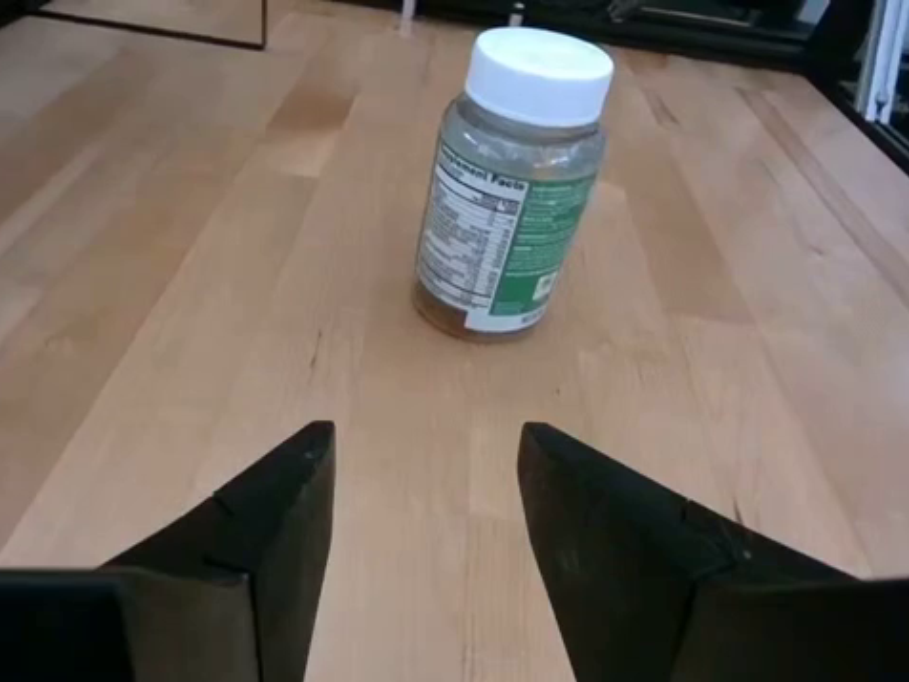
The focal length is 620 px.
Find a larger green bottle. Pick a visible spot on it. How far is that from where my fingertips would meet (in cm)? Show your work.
Where the fingertips would meet: pixel (427, 459), depth ≈ 11.0 cm
Larger green bottle: pixel (510, 188), depth ≈ 22.0 cm
Forward = object depth - fingertip depth = 22.0 - 11.0 = 11.0 cm
Right of the fingertips ≈ 4.0 cm
Down from the fingertips ≈ -7.7 cm
Distance = sqrt(forward^2 + right^2 + down^2) = sqrt(11.0^2 + 4.0^2 + (-7.7)^2) = 14.0 cm
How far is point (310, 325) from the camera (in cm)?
27.1
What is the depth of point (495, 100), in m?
0.21
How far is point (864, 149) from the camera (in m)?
0.49
